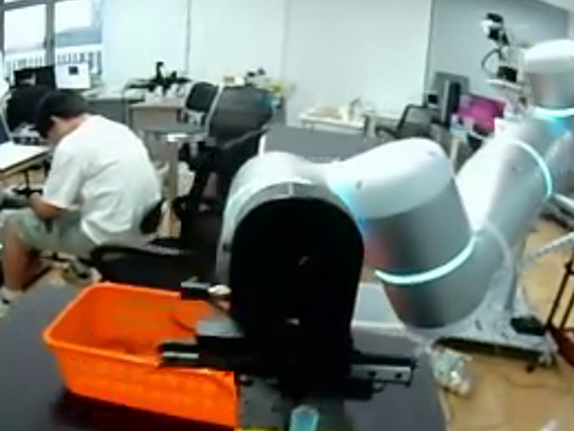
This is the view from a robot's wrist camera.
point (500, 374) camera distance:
1950mm
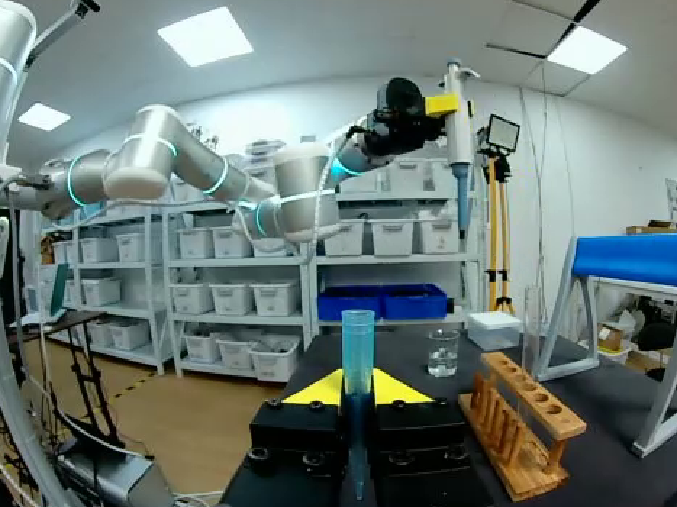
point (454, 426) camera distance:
72mm
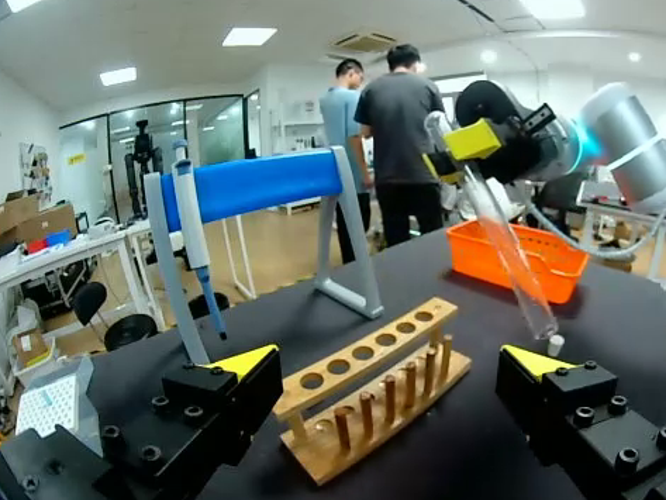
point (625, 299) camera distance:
373mm
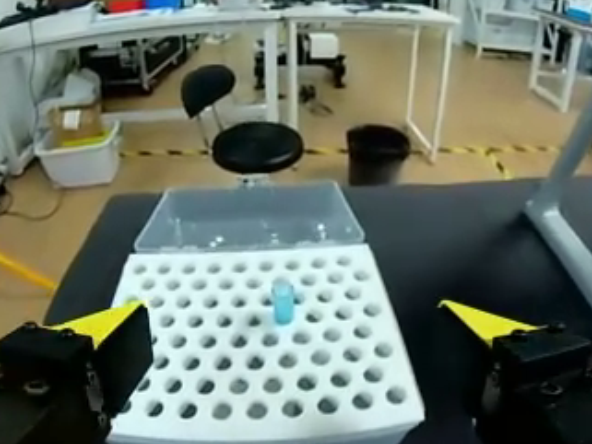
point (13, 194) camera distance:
1678mm
